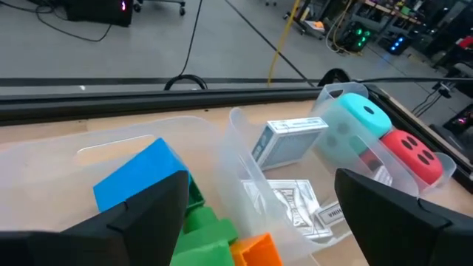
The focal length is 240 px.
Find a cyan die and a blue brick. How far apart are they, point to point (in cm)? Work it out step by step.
Cyan die: pixel (355, 121), depth ≈ 31.6 cm
Blue brick: pixel (140, 181), depth ≈ 17.1 cm
Offset in the image plane ≈ 23.0 cm
Depth offset = 31.6 − 17.1 = 14.5 cm
Straight-line distance = √(offset in the image plane² + depth offset²) = √(23.0² + 14.5²) = 27.2 cm
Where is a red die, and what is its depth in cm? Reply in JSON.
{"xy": [406, 154], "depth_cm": 29.7}
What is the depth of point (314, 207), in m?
0.257
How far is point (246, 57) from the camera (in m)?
2.571
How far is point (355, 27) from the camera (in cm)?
375.8
